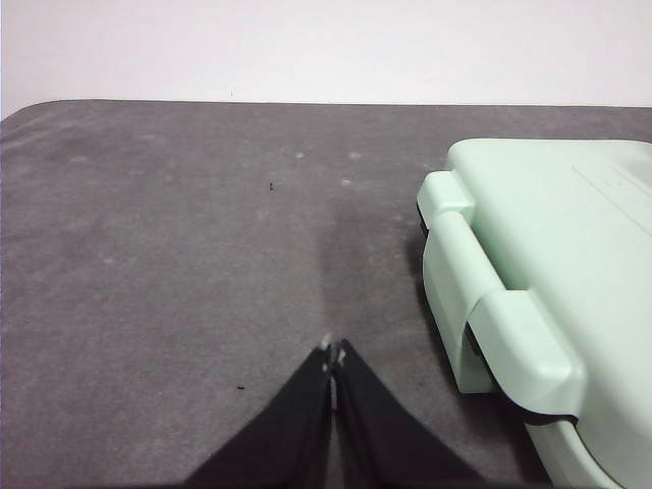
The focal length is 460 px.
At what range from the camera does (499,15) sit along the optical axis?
638 millimetres

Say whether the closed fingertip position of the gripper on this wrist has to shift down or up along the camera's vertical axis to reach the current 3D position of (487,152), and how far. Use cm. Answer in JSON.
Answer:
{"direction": "up", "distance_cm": 9.3}

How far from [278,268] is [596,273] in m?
0.208

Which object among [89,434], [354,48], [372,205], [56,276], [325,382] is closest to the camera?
[325,382]

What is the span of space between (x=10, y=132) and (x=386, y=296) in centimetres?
50.7

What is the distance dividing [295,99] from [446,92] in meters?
0.225

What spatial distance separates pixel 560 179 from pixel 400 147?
283mm

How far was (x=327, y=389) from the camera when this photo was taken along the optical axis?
0.101m

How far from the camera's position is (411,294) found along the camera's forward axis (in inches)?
12.64

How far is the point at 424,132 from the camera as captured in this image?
1.946 feet

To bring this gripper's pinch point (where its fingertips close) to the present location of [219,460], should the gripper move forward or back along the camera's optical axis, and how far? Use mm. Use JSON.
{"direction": "back", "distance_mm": 52}

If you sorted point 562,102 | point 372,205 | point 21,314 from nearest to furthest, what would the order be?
point 21,314 < point 372,205 < point 562,102

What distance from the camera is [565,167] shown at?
0.979 feet

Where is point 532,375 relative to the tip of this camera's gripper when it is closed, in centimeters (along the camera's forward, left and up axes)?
(5.0, -7.3, -1.9)

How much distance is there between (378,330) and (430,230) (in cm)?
7.0

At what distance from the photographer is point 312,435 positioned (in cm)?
8.4

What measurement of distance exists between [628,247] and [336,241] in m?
0.205

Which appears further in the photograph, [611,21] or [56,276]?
[611,21]

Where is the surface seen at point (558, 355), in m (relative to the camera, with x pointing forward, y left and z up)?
(0.176, -0.085, -0.042)

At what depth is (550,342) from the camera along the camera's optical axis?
181mm

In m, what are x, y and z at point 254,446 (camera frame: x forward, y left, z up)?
(0.075, 0.013, -0.032)

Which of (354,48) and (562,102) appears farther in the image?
(562,102)

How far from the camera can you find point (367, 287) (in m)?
0.326

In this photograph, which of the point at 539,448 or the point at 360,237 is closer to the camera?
the point at 539,448

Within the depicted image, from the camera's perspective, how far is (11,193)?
16.68 inches

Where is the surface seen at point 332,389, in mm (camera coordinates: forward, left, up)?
(108, 0, -34)

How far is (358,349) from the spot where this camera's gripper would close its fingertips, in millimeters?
158
